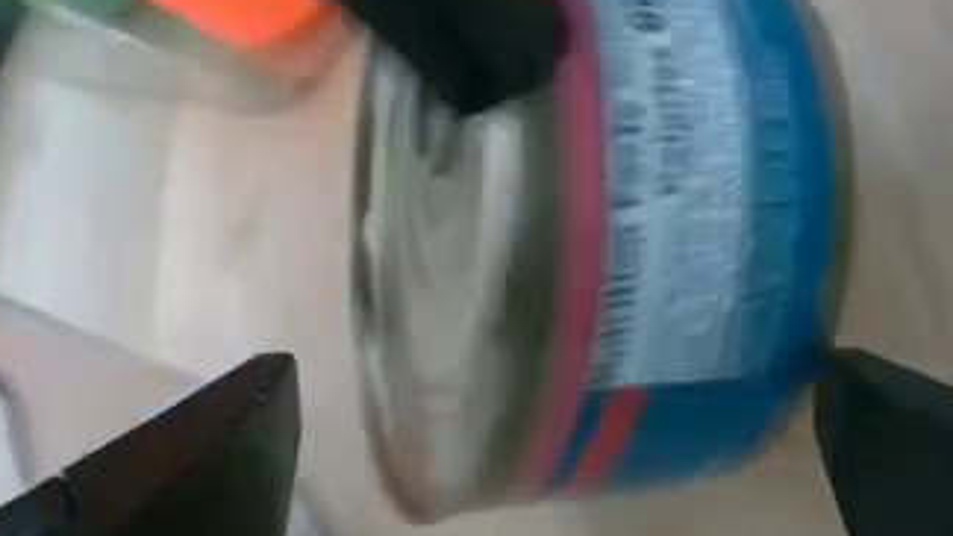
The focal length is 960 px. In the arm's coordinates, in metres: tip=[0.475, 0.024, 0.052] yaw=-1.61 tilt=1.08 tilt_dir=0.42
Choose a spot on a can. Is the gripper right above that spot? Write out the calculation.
Can: pixel (607, 222)
Spot straight below the gripper: (554, 382)
Offset right in the picture ~ 0.017 m
Offset up in the picture ~ 0.008 m
Picture right, in the arm's axes = (cos(yaw), sin(yaw)) = (cos(-1.61), sin(-1.61)) = (-0.039, -0.999)
Picture up, in the arm's axes = (-sin(yaw), cos(yaw)) = (0.999, -0.039)
Move = offset right * picture right + offset up * picture up = 0.017 * (-0.039, -0.999) + 0.008 * (0.999, -0.039) = (0.007, -0.017) m
Goal = tip + move = (0.475, 0.024) + (0.007, -0.017) = (0.482, 0.007) m
Length of the move = sqrt(0.007**2 + (-0.017)**2) = 0.018 m
Lined up (within 0.02 m)? 0.018 < 0.02, so yes
